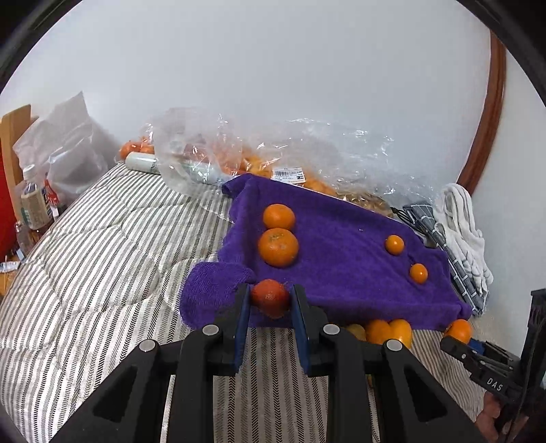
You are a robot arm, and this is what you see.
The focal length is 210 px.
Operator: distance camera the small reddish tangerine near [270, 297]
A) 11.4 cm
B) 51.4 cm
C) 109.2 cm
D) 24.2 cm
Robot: A
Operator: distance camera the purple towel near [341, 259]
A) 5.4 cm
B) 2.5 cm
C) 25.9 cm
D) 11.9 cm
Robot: C
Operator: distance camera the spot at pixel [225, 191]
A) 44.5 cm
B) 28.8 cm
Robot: B
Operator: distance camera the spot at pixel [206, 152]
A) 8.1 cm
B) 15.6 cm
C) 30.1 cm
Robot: C
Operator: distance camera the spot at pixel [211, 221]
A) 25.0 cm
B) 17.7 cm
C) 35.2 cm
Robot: A
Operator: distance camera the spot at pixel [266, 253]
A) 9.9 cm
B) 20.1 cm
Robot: B
